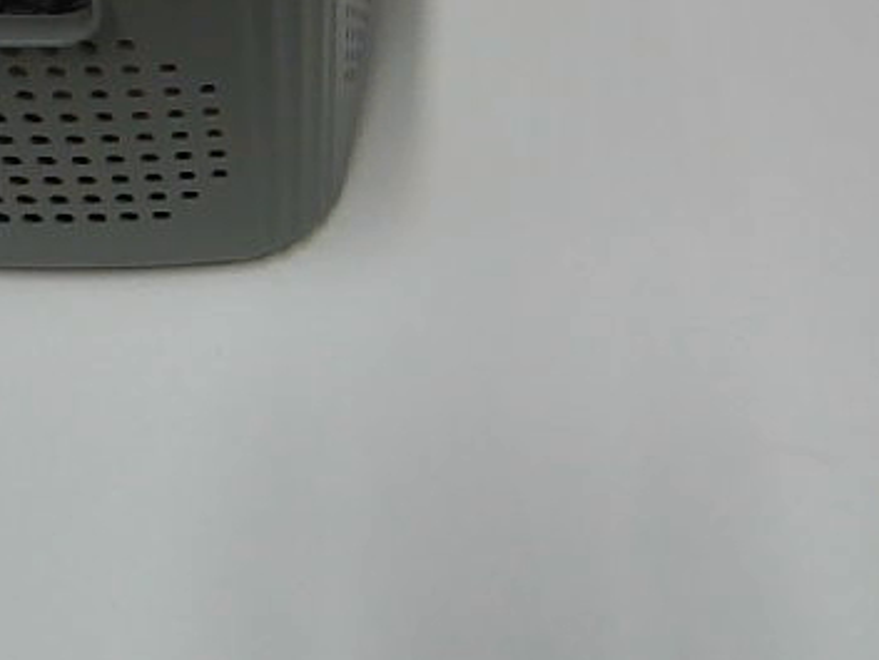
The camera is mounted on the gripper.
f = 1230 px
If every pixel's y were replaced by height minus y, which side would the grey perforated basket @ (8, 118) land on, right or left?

left

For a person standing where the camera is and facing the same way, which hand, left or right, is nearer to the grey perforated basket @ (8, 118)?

left

